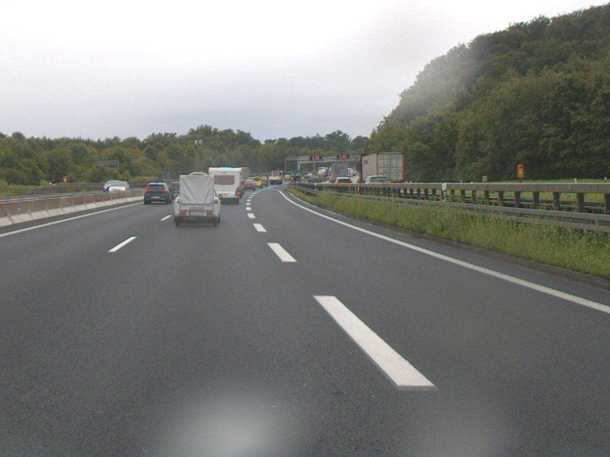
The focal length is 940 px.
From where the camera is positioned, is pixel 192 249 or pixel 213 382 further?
pixel 192 249

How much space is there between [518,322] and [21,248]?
1455 cm

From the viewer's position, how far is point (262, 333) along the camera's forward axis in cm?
986

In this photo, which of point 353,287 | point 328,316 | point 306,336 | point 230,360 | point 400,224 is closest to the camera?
point 230,360

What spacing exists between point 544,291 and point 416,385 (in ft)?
25.0

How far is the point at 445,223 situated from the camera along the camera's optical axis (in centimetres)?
2742

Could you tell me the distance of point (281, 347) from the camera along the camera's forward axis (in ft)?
29.7

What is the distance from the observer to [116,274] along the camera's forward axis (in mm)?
16242

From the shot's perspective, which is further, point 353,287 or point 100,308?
point 353,287

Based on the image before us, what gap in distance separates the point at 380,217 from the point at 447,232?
11.1 m

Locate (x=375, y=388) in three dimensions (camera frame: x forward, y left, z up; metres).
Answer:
(7.33, -0.54, -1.17)

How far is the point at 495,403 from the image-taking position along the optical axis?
23.0 ft

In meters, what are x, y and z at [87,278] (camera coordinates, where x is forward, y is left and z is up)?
(15.10, 3.54, -0.79)

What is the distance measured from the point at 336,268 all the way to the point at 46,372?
10478 mm

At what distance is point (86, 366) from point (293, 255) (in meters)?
12.8

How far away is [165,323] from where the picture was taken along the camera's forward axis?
10.4 metres

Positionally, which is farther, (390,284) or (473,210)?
(473,210)

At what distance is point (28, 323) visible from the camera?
33.4 ft

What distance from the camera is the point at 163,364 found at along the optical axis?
8.03 m

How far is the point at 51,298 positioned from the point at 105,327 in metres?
2.45

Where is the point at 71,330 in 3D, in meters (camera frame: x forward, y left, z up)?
(9.81, 2.46, -1.03)

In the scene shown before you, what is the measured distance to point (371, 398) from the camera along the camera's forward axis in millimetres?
6921

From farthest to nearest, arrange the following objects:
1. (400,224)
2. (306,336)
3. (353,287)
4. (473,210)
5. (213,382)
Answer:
(400,224) > (473,210) > (353,287) > (306,336) > (213,382)
